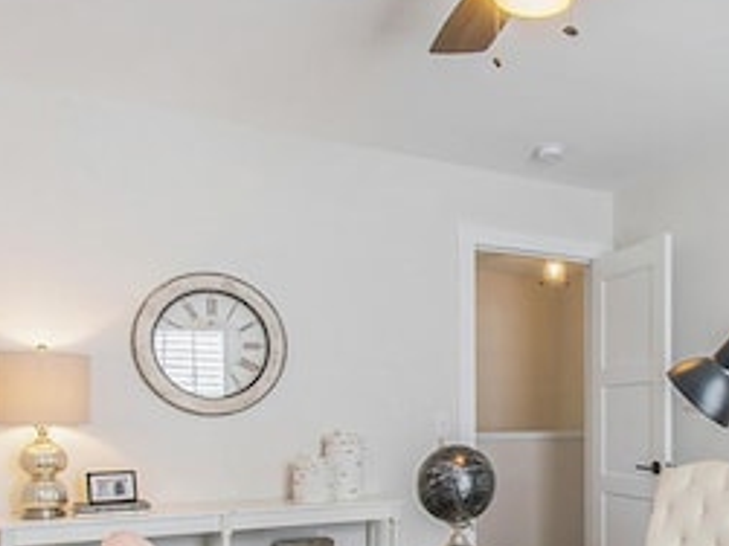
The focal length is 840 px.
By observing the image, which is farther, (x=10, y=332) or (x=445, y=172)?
(x=445, y=172)

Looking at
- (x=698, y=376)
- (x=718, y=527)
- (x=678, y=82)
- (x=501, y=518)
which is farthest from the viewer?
(x=501, y=518)

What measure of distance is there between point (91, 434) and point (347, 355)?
1073 millimetres

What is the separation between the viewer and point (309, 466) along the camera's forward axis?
12.1 ft

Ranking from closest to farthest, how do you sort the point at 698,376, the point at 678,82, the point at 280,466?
the point at 698,376
the point at 678,82
the point at 280,466

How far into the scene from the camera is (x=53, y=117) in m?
3.76

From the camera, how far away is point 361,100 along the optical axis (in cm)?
356

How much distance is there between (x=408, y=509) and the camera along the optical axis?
3.97 m

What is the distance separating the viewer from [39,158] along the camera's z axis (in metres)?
3.73

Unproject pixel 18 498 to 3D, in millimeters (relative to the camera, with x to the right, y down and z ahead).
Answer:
(-1235, 866, 3507)

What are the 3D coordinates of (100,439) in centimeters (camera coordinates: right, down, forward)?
(-98, 68, 363)

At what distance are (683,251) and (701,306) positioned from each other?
0.32m

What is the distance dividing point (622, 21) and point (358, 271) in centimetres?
184

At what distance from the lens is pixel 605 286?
4.27 meters

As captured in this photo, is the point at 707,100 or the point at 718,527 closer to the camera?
the point at 718,527

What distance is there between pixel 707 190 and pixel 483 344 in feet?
8.26

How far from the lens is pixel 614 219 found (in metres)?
4.55

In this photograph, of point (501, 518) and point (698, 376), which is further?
point (501, 518)

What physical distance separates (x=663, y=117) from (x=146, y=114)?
6.92ft

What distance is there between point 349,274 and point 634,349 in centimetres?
140

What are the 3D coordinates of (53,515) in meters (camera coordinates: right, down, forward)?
(-1.06, 0.88, 3.30)

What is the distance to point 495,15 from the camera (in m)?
2.17

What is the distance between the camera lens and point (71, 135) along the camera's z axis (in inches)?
149
